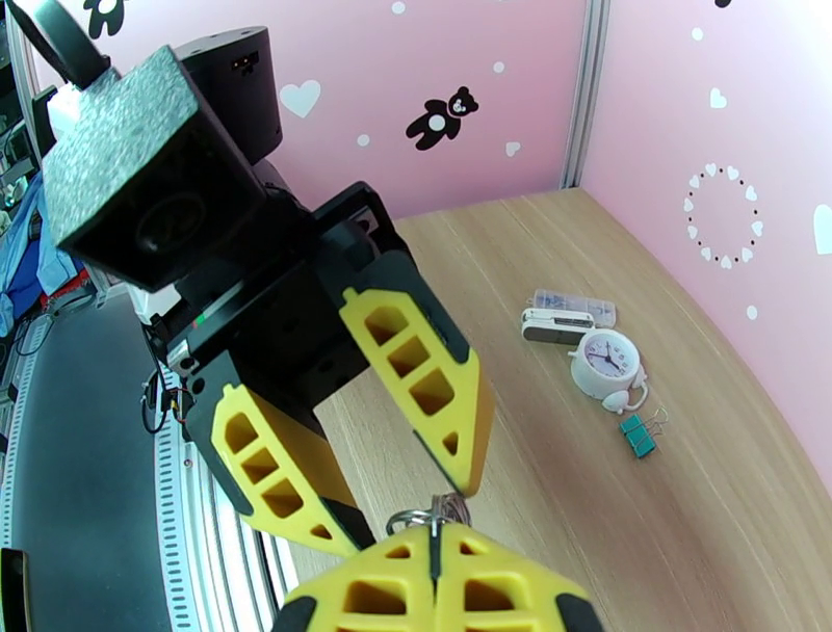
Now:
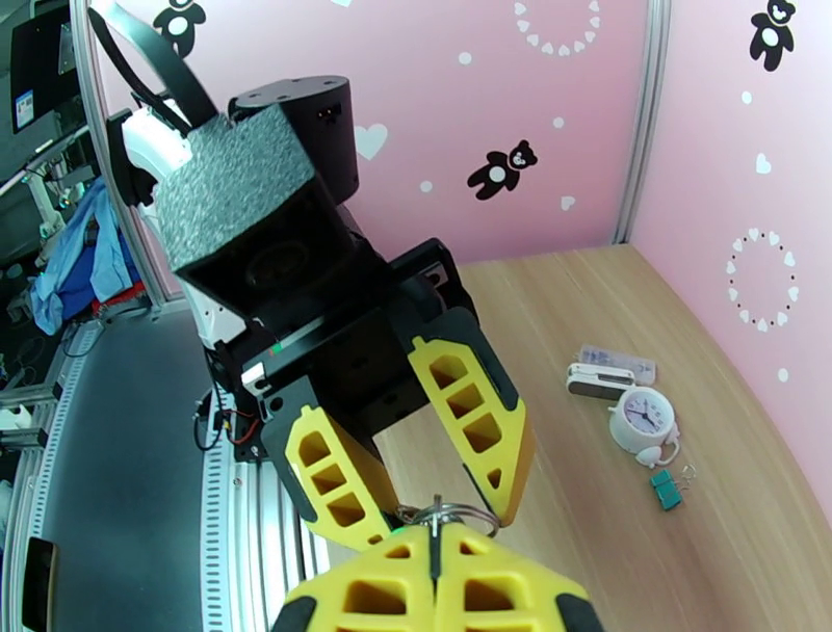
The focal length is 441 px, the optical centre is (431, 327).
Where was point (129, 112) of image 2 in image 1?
[54, 89]
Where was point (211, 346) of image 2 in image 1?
[148, 321]
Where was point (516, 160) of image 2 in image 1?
[456, 107]
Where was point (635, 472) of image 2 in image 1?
[603, 419]
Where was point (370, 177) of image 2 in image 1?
[304, 134]
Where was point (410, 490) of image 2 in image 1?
[364, 454]
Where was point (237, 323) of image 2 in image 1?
[170, 295]
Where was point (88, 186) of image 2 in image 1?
[31, 180]
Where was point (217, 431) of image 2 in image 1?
[164, 412]
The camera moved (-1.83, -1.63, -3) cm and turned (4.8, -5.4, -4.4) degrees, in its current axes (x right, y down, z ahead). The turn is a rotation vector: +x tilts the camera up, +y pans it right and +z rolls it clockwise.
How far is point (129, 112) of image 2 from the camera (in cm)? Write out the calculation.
Same point in image 1: (54, 89)
Lens distortion: too large to triangulate
Depth ≈ 30.0 cm
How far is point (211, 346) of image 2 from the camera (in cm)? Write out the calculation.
Same point in image 1: (148, 321)
Lens distortion: too large to triangulate
Depth ≈ 45.5 cm
